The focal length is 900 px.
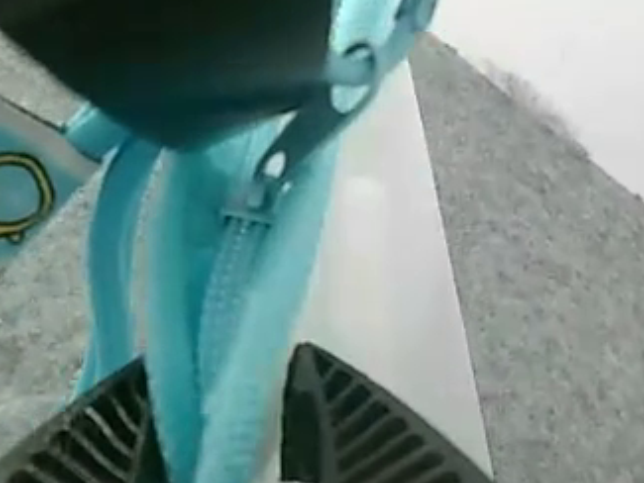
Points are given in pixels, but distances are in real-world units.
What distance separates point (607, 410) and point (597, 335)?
33mm

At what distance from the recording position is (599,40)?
430 millimetres

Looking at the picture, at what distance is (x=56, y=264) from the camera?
30.8 cm

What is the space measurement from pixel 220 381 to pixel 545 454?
0.229m

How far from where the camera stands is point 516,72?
1.509ft

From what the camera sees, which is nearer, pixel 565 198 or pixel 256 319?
pixel 256 319

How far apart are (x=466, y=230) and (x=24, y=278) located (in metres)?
0.180

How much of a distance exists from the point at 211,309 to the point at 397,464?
40 mm

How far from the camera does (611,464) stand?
0.336 meters

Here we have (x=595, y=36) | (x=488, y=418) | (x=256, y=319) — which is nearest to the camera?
(x=256, y=319)

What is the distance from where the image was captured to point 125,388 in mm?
117

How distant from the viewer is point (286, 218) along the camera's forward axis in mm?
132

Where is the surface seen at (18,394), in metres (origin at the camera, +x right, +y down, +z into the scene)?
(-0.093, 0.047, 0.276)

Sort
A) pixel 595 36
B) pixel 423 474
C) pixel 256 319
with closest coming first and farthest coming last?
pixel 423 474 < pixel 256 319 < pixel 595 36

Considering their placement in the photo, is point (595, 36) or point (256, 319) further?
point (595, 36)

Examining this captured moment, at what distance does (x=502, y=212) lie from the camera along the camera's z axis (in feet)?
1.292

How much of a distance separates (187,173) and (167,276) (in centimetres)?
1.5

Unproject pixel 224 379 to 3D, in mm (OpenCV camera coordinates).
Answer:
(-14, 19, 127)

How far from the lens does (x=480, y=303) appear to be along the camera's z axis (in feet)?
1.178

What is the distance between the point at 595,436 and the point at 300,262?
0.791 feet

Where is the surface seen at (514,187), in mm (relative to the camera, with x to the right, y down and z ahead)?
(86, -25, 406)

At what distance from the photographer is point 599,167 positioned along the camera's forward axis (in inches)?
17.10
